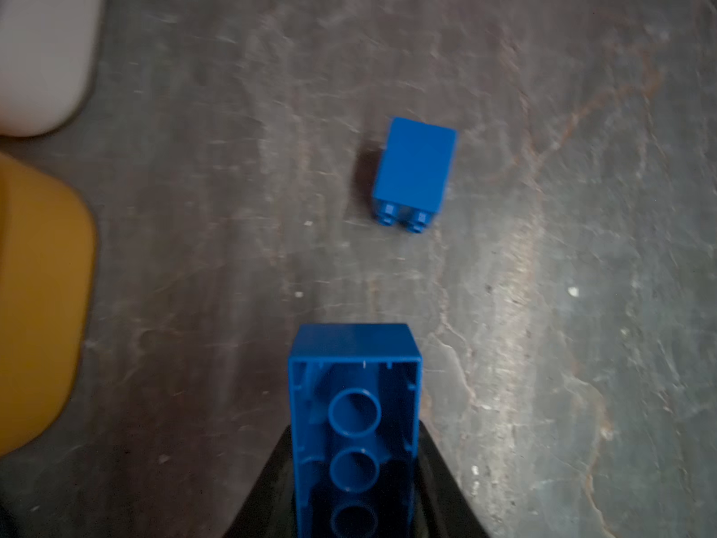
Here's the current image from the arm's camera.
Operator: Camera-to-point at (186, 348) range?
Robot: ~17.1 cm.
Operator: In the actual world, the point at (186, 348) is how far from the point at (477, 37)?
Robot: ~23.9 cm.
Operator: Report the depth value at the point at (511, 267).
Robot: ~16.6 cm.
